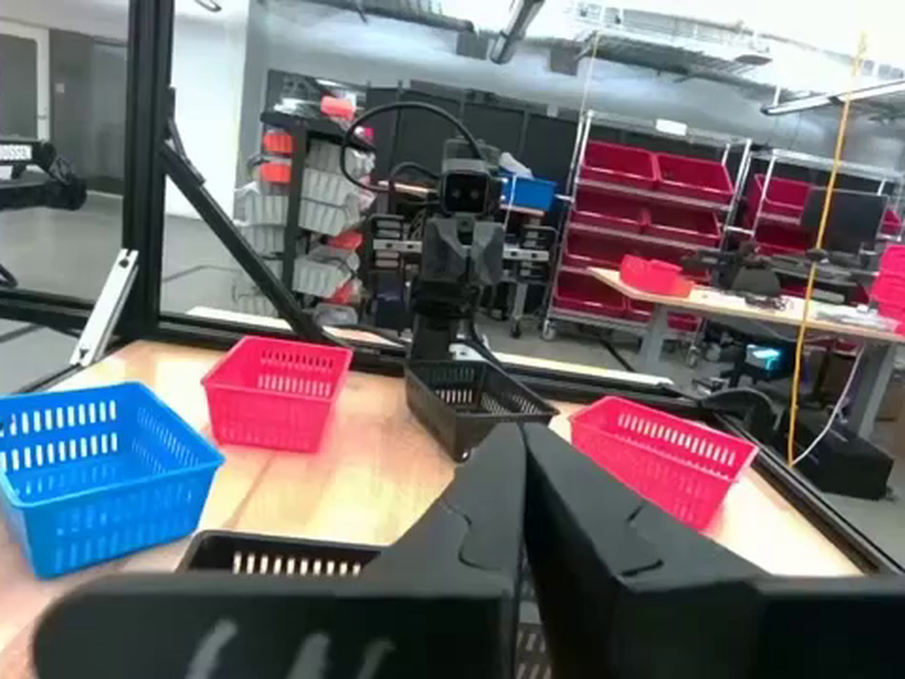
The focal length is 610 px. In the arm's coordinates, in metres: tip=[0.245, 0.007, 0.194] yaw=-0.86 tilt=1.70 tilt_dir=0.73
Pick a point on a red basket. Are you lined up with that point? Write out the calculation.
Red basket: at (264, 412)
Spot straight below the gripper: below the image
Gap right in the image ≈ -0.150 m
Gap up in the image ≈ 0.375 m
Image right, in the arm's axes = (cos(yaw), sin(yaw)) = (cos(-0.86), sin(-0.86)) = (0.652, -0.758)
Image up, in the arm's axes = (-sin(yaw), cos(yaw)) = (0.758, 0.652)
Move = gap right * image right + gap up * image up = -0.150 * (0.652, -0.758) + 0.375 * (0.758, 0.652) = (0.186, 0.358) m
Goal = tip + move = (0.245, 0.007) + (0.186, 0.358) = (0.431, 0.365) m
Length of the move = sqrt(0.186^2 + 0.358^2) = 0.403 m
Lined up (within 0.02 m)? 0.403 >= 0.02, so no
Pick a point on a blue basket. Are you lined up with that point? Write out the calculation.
Blue basket: at (98, 463)
Spot straight below the gripper: below the image
Gap right in the image ≈ -0.252 m
Gap up in the image ≈ 0.314 m
Image right, in the arm's axes = (cos(yaw), sin(yaw)) = (cos(-0.86), sin(-0.86)) = (0.652, -0.758)
Image up, in the arm's axes = (-sin(yaw), cos(yaw)) = (0.758, 0.652)
Move = gap right * image right + gap up * image up = -0.252 * (0.652, -0.758) + 0.314 * (0.758, 0.652) = (0.074, 0.396) m
Goal = tip + move = (0.245, 0.007) + (0.074, 0.396) = (0.319, 0.403) m
Length of the move = sqrt(0.074^2 + 0.396^2) = 0.403 m
Lined up (within 0.02 m)? 0.403 >= 0.02, so no
